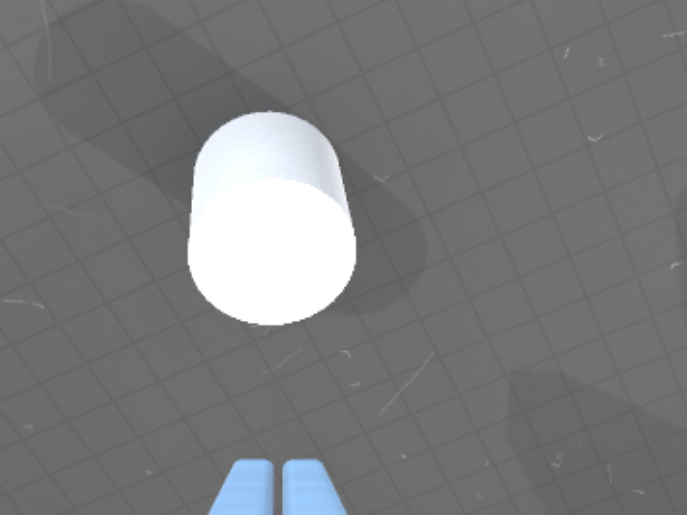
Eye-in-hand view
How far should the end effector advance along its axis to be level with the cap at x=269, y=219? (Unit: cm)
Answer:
5.4 cm
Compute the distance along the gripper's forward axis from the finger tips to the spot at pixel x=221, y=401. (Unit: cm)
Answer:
8.4 cm
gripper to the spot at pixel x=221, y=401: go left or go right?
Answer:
Left
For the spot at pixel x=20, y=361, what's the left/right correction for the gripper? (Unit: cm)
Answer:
5.0 cm to the left
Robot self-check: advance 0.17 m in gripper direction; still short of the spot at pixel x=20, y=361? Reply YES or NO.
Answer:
NO
